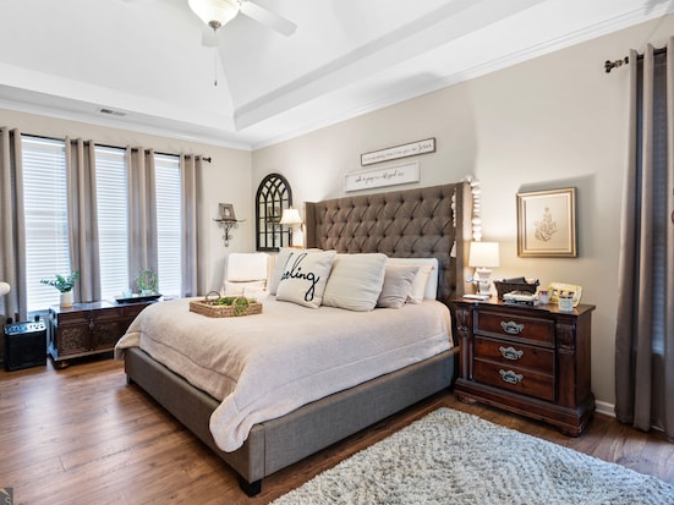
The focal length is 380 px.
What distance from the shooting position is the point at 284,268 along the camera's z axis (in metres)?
3.44

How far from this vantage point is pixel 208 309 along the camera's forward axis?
2525mm

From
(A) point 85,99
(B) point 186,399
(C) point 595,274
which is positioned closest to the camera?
(B) point 186,399

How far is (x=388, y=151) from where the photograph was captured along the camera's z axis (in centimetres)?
383

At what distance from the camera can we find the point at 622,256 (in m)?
2.44

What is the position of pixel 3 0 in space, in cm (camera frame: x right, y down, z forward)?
(-263, -198, 295)

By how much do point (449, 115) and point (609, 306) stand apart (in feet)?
6.33

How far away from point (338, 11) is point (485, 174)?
1.74m

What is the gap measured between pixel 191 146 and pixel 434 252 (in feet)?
11.3

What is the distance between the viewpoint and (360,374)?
2.25 metres

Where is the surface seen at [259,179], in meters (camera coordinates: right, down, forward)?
(-1.10, -1.04, 5.44)

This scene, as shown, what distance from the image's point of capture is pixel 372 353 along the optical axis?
2344mm

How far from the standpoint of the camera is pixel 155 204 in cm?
455

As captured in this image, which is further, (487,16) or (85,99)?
(85,99)

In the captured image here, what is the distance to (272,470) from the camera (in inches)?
71.1

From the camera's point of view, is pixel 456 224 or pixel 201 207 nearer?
pixel 456 224

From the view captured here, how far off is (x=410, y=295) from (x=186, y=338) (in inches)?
66.0

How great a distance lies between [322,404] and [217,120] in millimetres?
3830

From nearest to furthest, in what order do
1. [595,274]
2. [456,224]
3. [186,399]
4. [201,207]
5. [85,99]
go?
[186,399], [595,274], [456,224], [85,99], [201,207]

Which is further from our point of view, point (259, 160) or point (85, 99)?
point (259, 160)

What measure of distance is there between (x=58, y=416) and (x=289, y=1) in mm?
3501

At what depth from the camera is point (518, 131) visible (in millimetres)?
2997

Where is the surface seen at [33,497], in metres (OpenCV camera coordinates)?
(-1.40, 1.13, 1.73)
